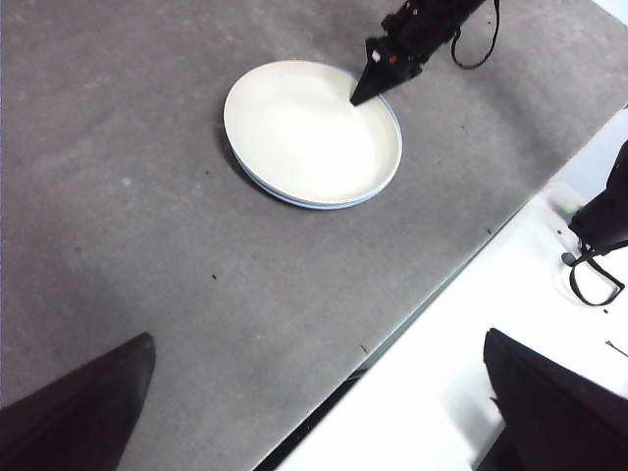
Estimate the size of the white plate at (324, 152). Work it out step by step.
Physical size ≈ 20.6 cm
Edges: (223, 117), (400, 152)
Apparent size = √((400 - 223)² + (152 - 117)²) = 180 px
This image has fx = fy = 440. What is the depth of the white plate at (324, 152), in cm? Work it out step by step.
Distance from the camera = focal length × physical size / apparent size = 440 × 20.6 / 180 = 50.4 cm
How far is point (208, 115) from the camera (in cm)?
51.6
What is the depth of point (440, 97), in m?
0.623
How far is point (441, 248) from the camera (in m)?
0.500
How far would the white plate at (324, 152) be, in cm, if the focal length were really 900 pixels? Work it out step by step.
Distance from the camera = focal length × physical size / apparent size = 900 × 20.6 / 180 = 103.0 cm
